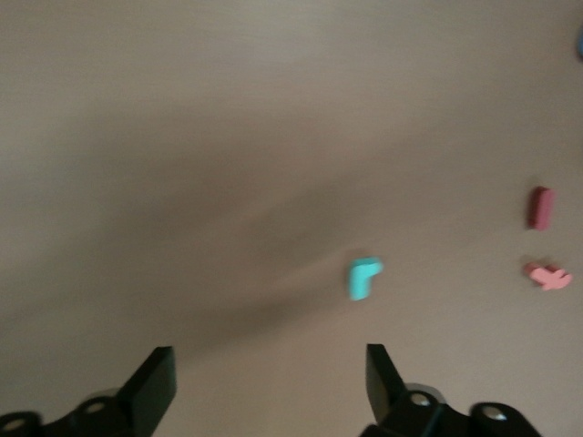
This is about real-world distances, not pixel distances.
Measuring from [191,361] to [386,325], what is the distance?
0.133 meters

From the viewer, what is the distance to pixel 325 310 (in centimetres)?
23.0

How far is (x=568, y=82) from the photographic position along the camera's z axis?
196mm

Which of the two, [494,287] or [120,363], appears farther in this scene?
[494,287]

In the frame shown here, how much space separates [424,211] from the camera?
21.3cm

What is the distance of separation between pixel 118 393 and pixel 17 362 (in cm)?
14.5

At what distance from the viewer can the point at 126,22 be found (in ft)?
0.499

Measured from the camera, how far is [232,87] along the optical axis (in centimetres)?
16.9

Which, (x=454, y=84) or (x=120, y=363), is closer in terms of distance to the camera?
(x=454, y=84)

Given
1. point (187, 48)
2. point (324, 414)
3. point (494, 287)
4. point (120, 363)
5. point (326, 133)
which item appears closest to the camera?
point (187, 48)

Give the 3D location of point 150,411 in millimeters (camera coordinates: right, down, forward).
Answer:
(-52, 68, 126)

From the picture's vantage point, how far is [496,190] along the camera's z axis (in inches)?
8.48

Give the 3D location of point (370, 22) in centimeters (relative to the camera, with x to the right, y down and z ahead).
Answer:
(3.6, -9.6, 16.7)

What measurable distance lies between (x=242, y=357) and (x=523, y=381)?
0.235 m

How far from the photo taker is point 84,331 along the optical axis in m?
0.208

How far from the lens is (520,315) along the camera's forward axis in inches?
10.25

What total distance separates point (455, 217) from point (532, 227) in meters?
0.057
